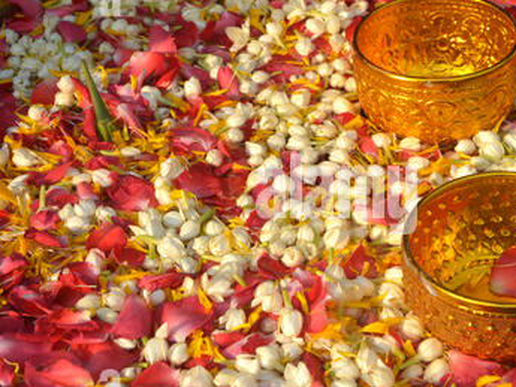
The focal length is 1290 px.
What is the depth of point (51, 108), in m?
0.807
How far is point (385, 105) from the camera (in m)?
0.750
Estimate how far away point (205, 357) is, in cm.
65.6
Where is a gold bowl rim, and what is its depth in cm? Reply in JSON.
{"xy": [500, 305], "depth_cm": 60.5}
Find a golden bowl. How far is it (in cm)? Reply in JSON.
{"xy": [486, 236], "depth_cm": 71.7}
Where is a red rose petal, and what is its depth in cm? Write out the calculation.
Position in the image: (57, 377)
Edge pixels: (24, 377), (91, 378)
Span in the image = sqrt((91 - 24)^2 + (378 - 377)^2) = 67 px
Real span ≈ 3.3 cm
Distance from the camera = focal length * real span / span in the image = 1290 * 3.3 / 67 = 63.5 cm
